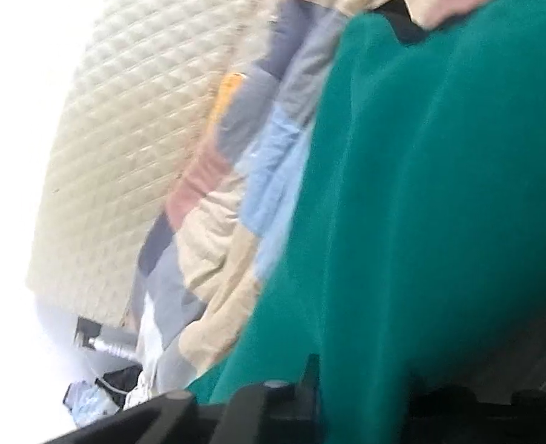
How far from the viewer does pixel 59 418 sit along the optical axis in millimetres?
1438

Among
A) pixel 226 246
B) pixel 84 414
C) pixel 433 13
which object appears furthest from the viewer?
pixel 84 414

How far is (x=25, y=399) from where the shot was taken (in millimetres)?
1450

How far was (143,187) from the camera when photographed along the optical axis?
115.7cm

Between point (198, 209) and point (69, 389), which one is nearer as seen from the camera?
point (198, 209)

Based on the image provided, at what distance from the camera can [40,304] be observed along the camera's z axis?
1390 mm

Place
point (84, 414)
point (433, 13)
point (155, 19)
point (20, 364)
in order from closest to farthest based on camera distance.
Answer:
point (433, 13) < point (155, 19) < point (84, 414) < point (20, 364)

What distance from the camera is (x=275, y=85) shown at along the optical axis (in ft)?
2.222

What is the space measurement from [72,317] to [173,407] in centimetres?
151.0

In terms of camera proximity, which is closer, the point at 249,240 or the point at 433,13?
the point at 433,13

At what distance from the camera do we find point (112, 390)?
138.1 cm

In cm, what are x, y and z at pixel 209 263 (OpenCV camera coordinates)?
(-11.9, 7.5, 82.9)

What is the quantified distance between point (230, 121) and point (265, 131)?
71 millimetres

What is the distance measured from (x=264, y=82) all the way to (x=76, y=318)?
1124 millimetres

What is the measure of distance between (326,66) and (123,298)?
3.143 feet

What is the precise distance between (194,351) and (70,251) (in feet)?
2.351

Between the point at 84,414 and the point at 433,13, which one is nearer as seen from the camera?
the point at 433,13

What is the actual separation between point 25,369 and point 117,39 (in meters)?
1.248

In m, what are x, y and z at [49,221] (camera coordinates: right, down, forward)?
(-0.651, -0.014, 1.198)

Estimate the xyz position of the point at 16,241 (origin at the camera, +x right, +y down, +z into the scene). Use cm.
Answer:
(-83.5, 4.3, 129.1)

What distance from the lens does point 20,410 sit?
140.1 centimetres

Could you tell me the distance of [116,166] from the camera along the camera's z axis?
44.56 inches

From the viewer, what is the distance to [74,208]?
1180 mm
